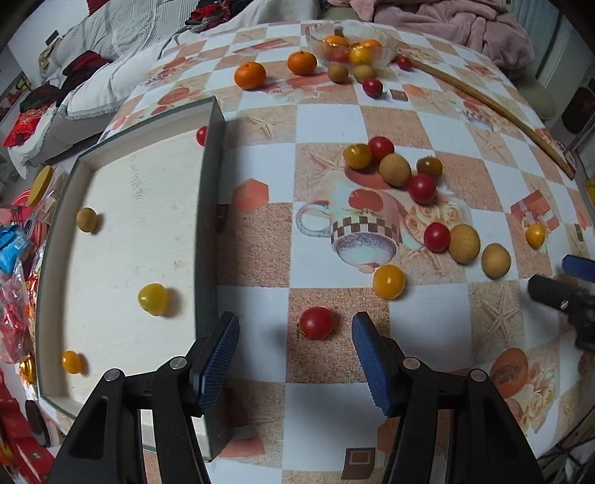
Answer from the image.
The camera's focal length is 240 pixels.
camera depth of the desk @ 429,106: 21.9 cm
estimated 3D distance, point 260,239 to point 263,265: 1.9 cm
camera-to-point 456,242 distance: 13.7 cm
